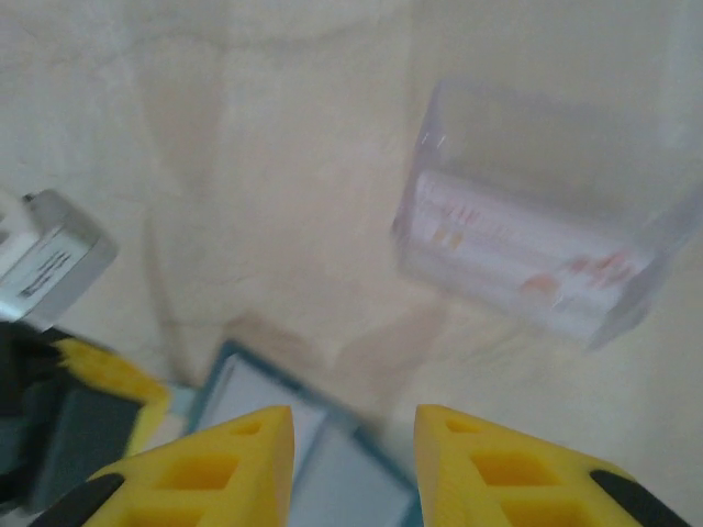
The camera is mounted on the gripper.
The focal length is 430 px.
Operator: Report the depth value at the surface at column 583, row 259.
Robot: 6.6 inches or so.
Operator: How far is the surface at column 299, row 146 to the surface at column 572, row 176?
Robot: I'd say 5.9 inches.
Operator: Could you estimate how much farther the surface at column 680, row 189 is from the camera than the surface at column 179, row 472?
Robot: About 4.9 inches further away.
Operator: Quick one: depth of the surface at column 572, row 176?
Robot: I'd estimate 8.2 inches.
